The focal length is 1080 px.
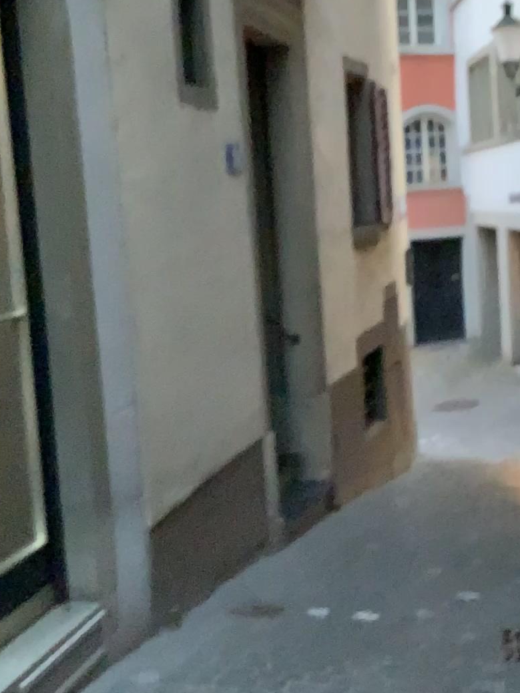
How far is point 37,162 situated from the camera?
395 cm

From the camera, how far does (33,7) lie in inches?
152

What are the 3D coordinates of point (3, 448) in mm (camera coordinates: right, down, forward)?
(-891, 350, 3854)

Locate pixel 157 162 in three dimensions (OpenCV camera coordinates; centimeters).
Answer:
(-44, -79, 462)

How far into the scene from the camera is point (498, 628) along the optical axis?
443 cm

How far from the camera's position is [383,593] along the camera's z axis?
4.95 m

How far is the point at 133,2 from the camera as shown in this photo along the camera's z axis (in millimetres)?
4435

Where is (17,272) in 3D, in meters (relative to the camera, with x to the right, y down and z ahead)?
(-0.90, -0.28, 4.08)

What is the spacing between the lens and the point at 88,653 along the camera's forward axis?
3.98 metres

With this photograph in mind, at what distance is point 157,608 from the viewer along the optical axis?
4.55m

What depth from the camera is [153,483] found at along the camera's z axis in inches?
184

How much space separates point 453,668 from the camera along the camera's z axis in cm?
400
